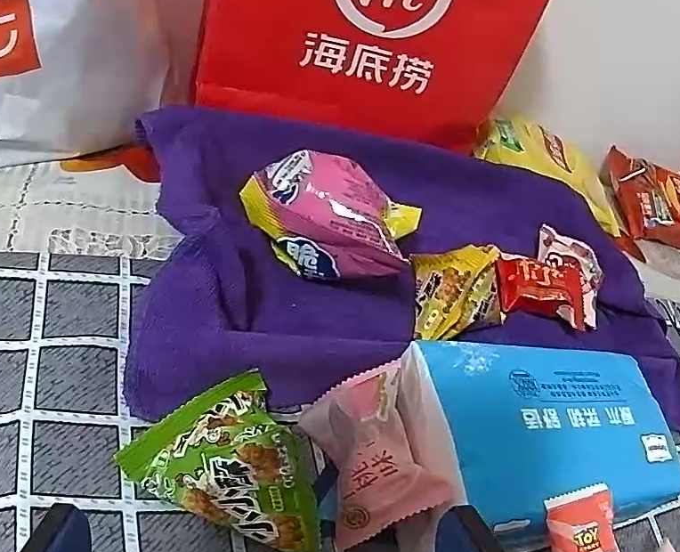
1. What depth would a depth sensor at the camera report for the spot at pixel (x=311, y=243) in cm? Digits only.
27.9
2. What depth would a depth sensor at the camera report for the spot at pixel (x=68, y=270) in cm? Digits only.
25.3
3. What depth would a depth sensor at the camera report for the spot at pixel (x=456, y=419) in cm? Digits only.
20.5
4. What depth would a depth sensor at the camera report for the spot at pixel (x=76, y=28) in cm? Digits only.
26.3
